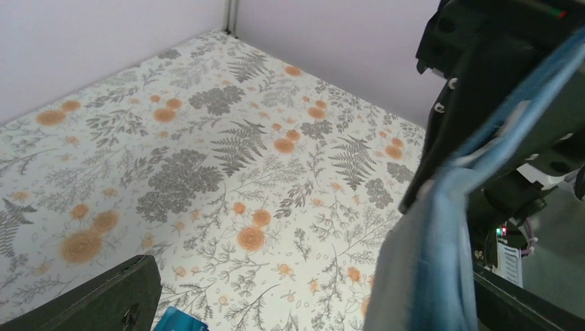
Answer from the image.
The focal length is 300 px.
The surface at (185, 225) is less than 20 cm from camera, true? Return a boolean.
Answer:
False
Estimate how far from the lens the surface at (25, 312) is. (in centimeters)
Answer:
32.5 cm.
Report the depth value at the surface at (358, 160). (in centimeters)
Answer:
62.1 cm.
What's the z-distance of the surface at (162, 29) from the camera in centimeters?
Answer:
68.3 cm.
The surface at (377, 189): less than 70 cm from camera? Return a boolean.
Answer:
True
closer to camera: the surface at (103, 251) or the surface at (134, 115)?
Answer:
The surface at (103, 251).
How far apart, point to point, are the surface at (25, 312) and the surface at (103, 251) in centimeters?
Answer:
9.0 cm.
